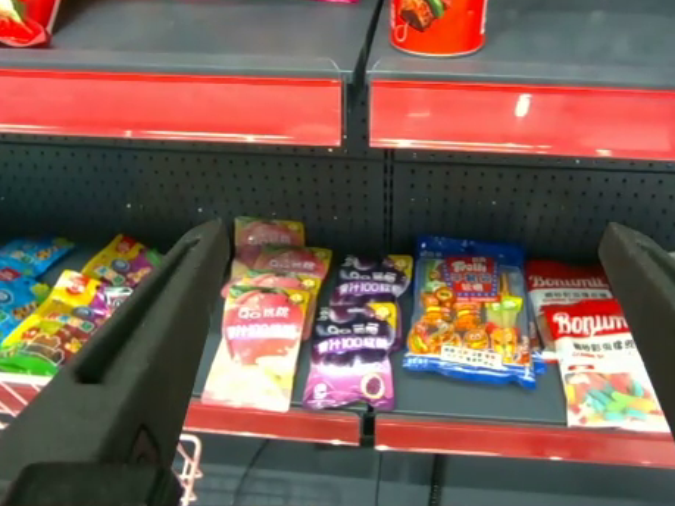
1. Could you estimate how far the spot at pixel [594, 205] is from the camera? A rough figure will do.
66 centimeters
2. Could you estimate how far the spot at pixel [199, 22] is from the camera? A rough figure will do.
38 centimeters
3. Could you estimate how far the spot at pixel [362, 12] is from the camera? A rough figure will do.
39 centimeters
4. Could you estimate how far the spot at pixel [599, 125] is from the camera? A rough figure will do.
26 centimeters
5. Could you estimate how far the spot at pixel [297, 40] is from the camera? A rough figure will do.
34 centimeters
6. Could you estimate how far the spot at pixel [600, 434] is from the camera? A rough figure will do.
52 centimeters
